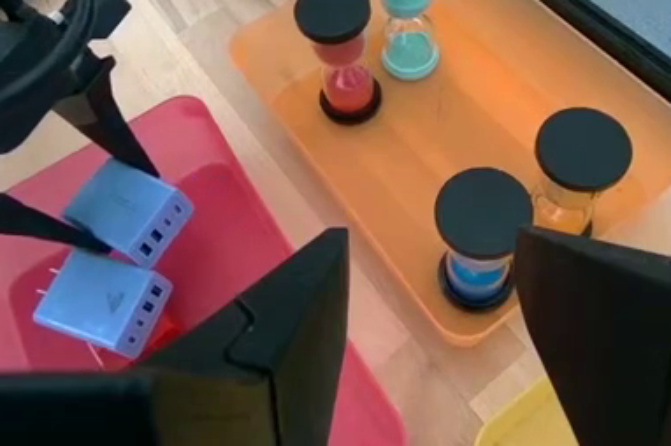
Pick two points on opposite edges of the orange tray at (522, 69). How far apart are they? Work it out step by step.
Physical size: about 20.7 cm
Edges: (341, 200), (562, 22)
Apparent size = sqrt((562 - 341)^2 + (200 - 22)^2) = 284 px
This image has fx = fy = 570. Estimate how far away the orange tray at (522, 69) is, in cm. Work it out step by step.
Depth = focal length * physical size / apparent size = 570 * 20.7 / 284 = 41.5 cm
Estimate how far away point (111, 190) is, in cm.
33.3
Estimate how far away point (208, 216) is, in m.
0.394
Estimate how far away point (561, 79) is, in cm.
42.4
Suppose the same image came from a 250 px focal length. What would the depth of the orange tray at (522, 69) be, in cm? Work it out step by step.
Depth = focal length * physical size / apparent size = 250 * 20.7 / 284 = 18.2 cm
